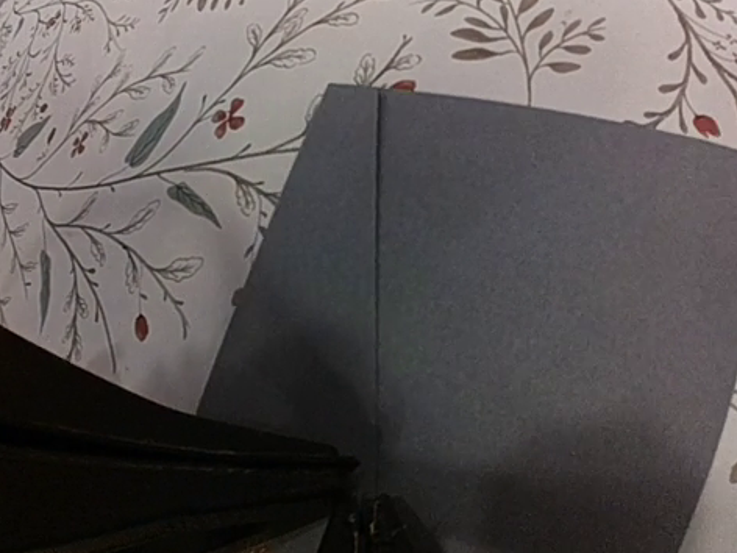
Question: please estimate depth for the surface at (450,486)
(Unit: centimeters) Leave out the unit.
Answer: 9.6

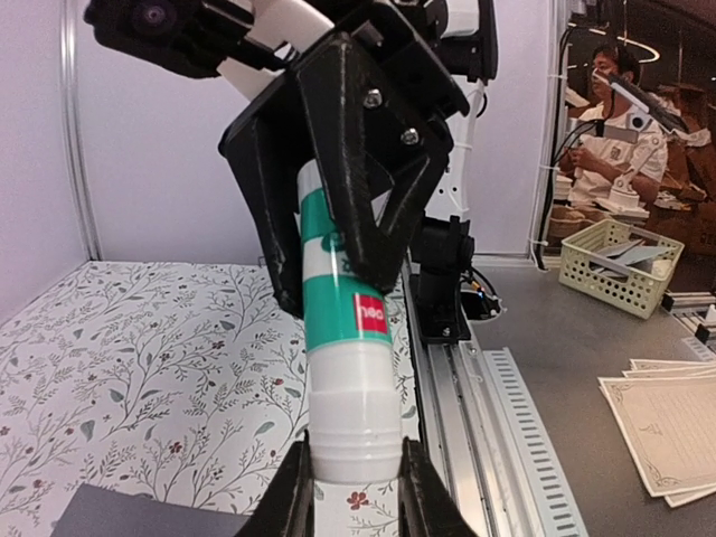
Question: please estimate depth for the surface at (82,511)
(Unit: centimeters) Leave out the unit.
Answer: 22.6

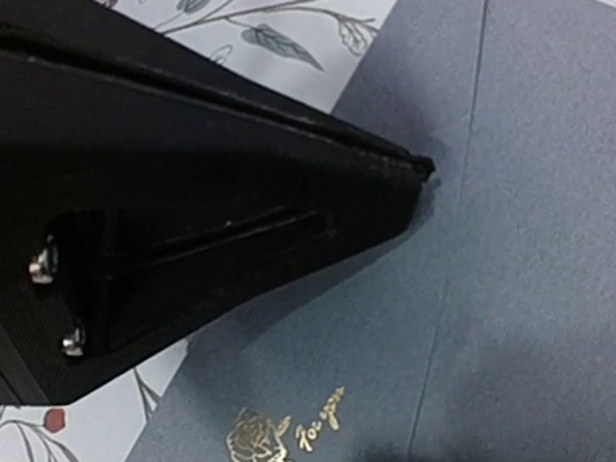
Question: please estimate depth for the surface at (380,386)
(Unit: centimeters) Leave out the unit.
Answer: 10.2

